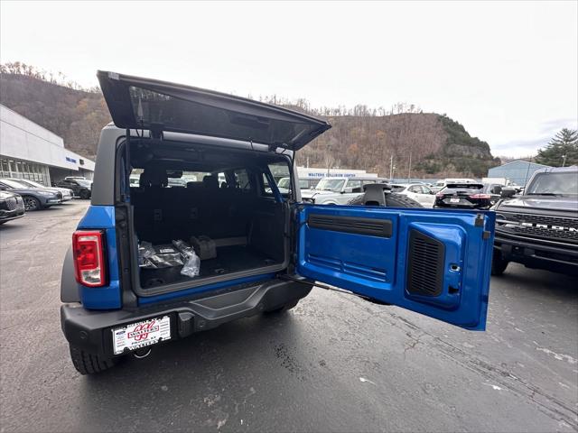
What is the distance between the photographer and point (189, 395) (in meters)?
1.89

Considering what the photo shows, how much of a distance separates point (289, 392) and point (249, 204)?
219 centimetres

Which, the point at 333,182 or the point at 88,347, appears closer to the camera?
the point at 88,347

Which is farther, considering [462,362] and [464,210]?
[462,362]

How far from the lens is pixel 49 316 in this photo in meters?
2.97

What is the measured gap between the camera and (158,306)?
183 cm

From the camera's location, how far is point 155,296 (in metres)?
1.84

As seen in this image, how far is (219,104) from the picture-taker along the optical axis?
1688 mm

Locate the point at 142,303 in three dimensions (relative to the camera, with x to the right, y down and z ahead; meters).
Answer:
(-1.01, 0.60, 1.80)

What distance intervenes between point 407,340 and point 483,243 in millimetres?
1677

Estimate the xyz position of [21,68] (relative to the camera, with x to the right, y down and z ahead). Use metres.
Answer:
(-67.21, -37.29, 65.69)

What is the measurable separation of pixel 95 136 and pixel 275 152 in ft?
247

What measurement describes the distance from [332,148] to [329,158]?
15.8 m

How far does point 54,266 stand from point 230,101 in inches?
202

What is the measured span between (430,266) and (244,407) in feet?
5.11

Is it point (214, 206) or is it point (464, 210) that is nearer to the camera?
point (464, 210)

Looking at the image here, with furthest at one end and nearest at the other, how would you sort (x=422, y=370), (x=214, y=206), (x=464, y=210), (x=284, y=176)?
(x=214, y=206) > (x=284, y=176) > (x=422, y=370) > (x=464, y=210)

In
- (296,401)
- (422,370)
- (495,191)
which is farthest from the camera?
(495,191)

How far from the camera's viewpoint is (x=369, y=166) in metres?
70.5

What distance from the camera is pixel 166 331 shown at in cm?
172

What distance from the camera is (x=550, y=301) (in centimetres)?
359

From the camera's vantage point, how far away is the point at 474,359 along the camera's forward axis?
7.83ft

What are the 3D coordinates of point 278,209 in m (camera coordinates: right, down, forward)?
(-0.11, -0.07, 2.79)
